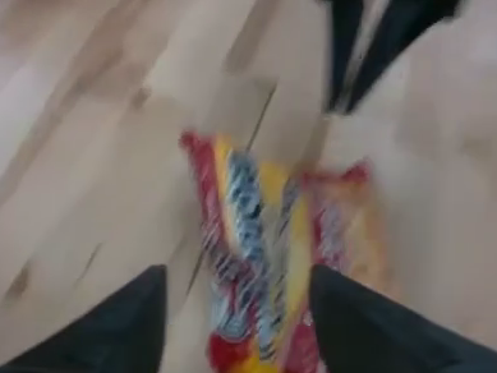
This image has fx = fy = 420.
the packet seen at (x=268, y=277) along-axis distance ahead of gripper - 3 inches
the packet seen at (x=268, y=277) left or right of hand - right
